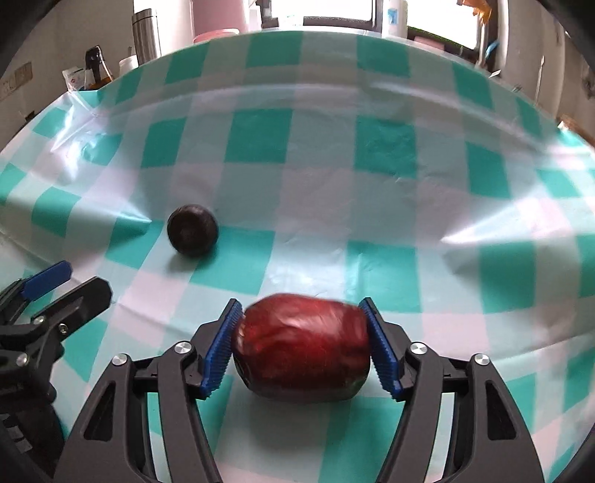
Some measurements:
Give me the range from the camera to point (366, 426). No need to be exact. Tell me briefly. Roughly 89 mm.
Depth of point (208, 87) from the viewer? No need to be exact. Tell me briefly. I'd estimate 184 mm.
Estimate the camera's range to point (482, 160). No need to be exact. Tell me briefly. Approximately 156 mm.
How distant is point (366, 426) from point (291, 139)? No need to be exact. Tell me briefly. 210 mm
